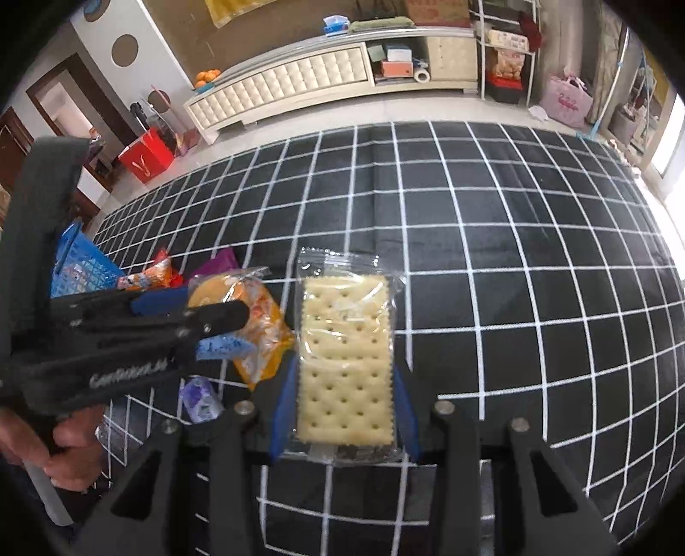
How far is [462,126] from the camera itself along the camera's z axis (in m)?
0.284

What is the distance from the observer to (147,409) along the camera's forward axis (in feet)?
0.690

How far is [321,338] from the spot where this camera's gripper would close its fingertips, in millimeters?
23

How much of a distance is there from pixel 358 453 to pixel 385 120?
130.8cm

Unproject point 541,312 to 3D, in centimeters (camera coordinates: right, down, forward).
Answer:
(15.9, 1.8, 16.8)

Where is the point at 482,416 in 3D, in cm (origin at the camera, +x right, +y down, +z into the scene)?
(9.6, 8.9, 15.0)

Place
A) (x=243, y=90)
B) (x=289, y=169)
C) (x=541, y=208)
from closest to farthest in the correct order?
(x=541, y=208)
(x=289, y=169)
(x=243, y=90)

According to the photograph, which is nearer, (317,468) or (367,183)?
(317,468)

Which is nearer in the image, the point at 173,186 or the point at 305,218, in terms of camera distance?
the point at 305,218

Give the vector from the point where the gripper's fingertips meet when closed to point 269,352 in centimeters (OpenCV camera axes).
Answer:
(-5.5, 0.9, 5.2)

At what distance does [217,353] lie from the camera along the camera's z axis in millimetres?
153

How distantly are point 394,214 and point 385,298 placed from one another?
5.75 inches

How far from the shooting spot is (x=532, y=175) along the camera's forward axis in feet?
0.738

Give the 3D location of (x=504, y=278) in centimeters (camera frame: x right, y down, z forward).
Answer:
(13.2, -0.9, 18.9)

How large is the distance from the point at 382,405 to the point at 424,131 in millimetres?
336

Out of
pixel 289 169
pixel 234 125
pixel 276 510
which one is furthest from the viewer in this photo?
pixel 234 125

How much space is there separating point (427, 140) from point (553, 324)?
0.258 m

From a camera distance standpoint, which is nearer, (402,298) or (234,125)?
(402,298)

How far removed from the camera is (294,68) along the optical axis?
1006 mm

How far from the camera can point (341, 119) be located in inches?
44.51

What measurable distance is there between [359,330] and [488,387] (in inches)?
4.61

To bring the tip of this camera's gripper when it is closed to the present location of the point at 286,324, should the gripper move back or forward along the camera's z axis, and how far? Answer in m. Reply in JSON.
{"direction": "forward", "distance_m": 0.085}

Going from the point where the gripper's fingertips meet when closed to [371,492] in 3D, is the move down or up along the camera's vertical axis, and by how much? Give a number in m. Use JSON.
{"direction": "down", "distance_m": 0.107}

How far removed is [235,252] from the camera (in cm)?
27.0

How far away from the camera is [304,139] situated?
1.125 ft

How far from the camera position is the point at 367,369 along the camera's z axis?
0.107 meters

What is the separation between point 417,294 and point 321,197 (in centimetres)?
15.2
